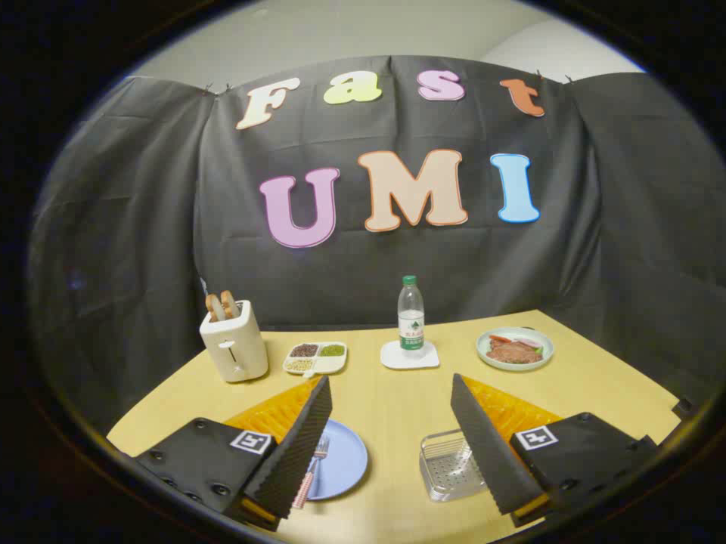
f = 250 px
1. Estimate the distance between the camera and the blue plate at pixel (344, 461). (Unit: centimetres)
It's about 25.4 centimeters away.
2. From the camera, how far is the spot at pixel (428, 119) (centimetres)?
81.4 centimeters, roughly.
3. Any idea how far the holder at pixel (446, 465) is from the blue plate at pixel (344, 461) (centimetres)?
My estimate is 14.7 centimeters.
